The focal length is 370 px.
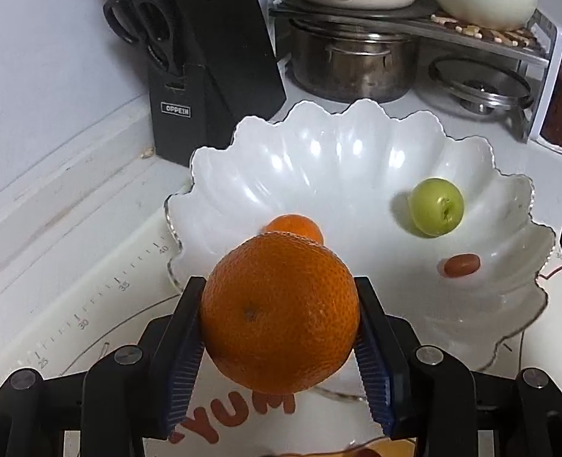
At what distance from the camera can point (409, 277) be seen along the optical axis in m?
0.28

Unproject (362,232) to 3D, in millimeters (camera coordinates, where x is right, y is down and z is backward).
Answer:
(71, 4, -316)

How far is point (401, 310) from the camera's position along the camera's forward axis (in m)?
0.26

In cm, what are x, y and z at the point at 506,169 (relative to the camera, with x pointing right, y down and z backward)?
(27.3, -6.6, -38.4)

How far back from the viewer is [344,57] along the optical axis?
0.44 m

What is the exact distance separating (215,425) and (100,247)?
0.20 meters

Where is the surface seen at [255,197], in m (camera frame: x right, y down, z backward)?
(-0.023, -0.027, -0.329)

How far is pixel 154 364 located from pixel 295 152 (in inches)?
11.51

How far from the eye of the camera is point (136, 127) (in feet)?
1.32

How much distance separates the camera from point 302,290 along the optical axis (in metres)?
0.09

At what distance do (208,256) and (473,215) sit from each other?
0.752 ft

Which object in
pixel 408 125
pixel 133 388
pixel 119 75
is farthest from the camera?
pixel 119 75

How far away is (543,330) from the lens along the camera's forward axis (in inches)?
9.38

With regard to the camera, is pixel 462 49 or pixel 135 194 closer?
pixel 135 194

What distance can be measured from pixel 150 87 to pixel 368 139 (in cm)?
23.8

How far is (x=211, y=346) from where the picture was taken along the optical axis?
0.10 metres

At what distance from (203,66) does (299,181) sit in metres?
0.14

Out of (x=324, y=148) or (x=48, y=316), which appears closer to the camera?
(x=48, y=316)

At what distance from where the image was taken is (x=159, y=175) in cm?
39.7

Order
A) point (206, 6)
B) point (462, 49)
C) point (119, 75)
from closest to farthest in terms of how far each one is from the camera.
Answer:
1. point (206, 6)
2. point (119, 75)
3. point (462, 49)

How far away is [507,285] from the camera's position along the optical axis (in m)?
0.23

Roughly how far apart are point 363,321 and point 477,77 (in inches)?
21.16

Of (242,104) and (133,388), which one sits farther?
(242,104)
